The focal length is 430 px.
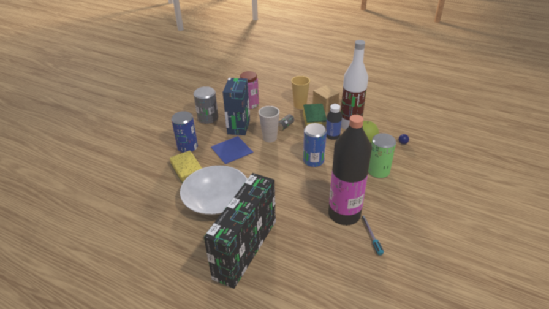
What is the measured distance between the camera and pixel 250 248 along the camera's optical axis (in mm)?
1016

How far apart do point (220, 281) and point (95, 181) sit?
54.0 centimetres

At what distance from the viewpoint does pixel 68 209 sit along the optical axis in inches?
46.81

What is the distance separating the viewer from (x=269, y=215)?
1075mm

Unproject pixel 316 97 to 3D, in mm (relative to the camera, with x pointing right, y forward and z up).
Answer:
(151, 1537, 205)

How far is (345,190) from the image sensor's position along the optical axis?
3.439 ft

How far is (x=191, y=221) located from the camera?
1.148 metres

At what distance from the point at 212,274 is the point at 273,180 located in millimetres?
260

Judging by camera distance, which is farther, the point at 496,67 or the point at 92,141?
the point at 496,67

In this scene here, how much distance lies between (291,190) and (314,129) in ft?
0.622

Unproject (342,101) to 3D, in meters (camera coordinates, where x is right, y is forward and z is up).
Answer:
(0.224, 1.402, 0.173)

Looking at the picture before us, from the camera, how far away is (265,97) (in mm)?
1616

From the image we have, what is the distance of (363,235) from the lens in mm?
1101

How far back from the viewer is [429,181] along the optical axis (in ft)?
4.102

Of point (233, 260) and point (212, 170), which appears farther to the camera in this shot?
point (212, 170)

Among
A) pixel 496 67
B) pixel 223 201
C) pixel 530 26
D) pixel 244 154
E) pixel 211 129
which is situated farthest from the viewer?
pixel 530 26

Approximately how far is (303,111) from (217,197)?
0.478 m

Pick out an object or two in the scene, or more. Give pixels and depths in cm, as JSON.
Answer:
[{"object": "can", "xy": [206, 105], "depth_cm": 143.6}, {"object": "box", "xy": [241, 230], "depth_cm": 92.7}, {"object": "ball", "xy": [404, 139], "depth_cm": 136.1}, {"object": "battery", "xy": [285, 122], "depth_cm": 144.0}]
